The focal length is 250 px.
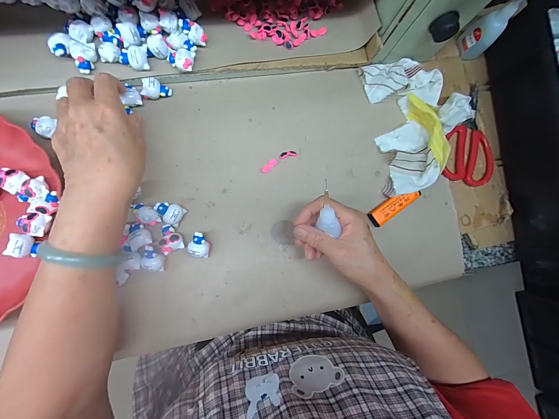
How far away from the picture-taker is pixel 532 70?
35.9 cm

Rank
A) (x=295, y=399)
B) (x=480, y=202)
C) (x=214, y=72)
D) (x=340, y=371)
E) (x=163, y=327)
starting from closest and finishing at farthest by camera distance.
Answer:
(x=295, y=399), (x=340, y=371), (x=163, y=327), (x=214, y=72), (x=480, y=202)

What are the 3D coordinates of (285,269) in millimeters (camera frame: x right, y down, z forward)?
(7, 80, 339)

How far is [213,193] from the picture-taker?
0.336 m

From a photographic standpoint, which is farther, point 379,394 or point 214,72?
point 214,72

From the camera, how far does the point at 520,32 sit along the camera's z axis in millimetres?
378

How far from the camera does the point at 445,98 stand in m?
0.391

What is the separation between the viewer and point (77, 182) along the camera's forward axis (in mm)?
224

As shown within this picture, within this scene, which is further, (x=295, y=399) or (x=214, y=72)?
(x=214, y=72)

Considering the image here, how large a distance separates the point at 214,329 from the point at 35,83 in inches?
14.69

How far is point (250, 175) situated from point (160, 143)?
12.3 cm

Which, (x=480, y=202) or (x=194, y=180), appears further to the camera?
(x=480, y=202)

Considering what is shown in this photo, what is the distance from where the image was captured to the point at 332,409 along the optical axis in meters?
0.211

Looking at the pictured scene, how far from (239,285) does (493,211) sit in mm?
396

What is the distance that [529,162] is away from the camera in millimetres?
372

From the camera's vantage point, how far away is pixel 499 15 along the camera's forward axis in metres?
0.363

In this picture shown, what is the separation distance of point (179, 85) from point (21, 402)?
1.180ft

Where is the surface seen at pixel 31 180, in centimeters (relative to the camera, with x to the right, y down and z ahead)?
(-28.6, -3.3, 29.2)

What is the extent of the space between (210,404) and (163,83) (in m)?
0.368

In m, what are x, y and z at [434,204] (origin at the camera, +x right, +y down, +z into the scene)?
(0.230, -0.007, 0.379)

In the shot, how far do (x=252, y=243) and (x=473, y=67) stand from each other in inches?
18.20

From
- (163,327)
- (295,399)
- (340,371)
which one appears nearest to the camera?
(295,399)

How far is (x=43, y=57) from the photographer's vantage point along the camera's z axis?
30.1cm
